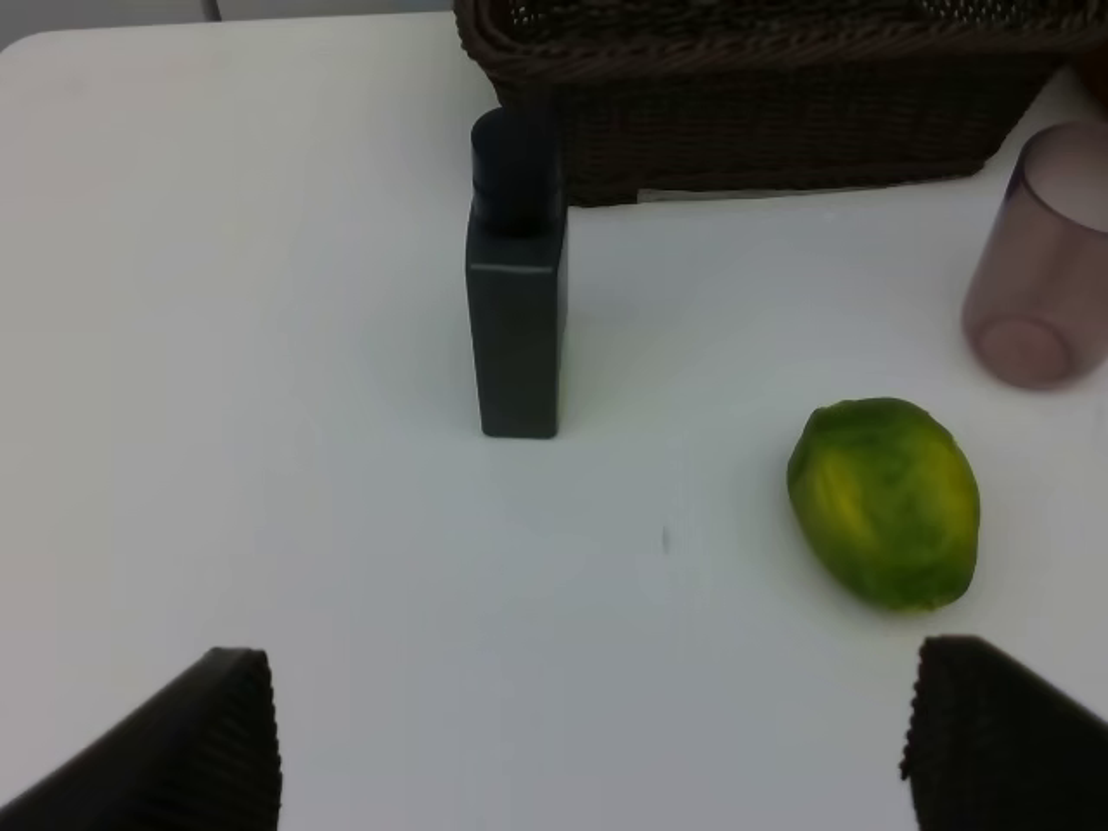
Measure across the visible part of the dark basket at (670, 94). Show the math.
Physical size ≈ 24.5 cm
Edges: (504, 103), (1029, 103)
Size in the image = 1029 - 504 = 525 px
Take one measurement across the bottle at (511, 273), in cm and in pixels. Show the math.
Physical size ≈ 3.4 cm
Edges: (466, 273), (565, 273)
Size in the image = 565 - 466 = 99 px
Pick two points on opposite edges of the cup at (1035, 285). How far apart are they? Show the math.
Physical size ≈ 10.8 cm
Edges: (1035, 135), (1035, 386)
Size in the image = 386 - 135 = 251 px
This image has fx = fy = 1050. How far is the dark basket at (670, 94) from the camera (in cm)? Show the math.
Depth = focal length × physical size / size in the image = 1050 × 24.5 / 525 = 49.0 cm
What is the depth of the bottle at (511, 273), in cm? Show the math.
Depth = focal length × physical size / size in the image = 1050 × 3.4 / 99 = 36.1 cm
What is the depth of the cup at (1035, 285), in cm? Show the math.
Depth = focal length × physical size / size in the image = 1050 × 10.8 / 251 = 45.2 cm
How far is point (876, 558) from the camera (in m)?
0.379
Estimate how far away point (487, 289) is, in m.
0.370
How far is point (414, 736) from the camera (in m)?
0.375
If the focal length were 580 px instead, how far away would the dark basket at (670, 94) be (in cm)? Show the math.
Depth = focal length × physical size / size in the image = 580 × 24.5 / 525 = 27.1 cm
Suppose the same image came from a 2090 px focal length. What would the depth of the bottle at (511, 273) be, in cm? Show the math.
Depth = focal length × physical size / size in the image = 2090 × 3.4 / 99 = 71.8 cm
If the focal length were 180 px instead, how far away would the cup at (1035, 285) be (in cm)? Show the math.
Depth = focal length × physical size / size in the image = 180 × 10.8 / 251 = 7.7 cm
